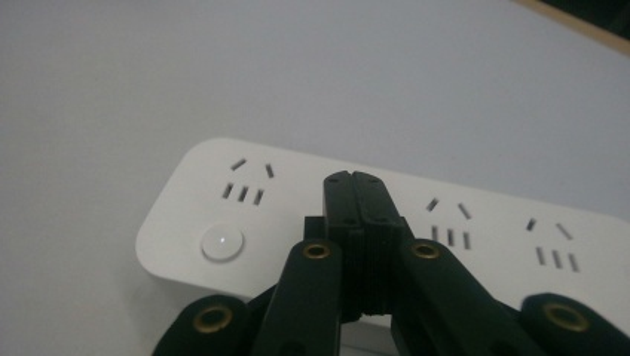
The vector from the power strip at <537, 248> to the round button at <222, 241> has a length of 12 centimeters.
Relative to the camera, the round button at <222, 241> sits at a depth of 12 centimeters.
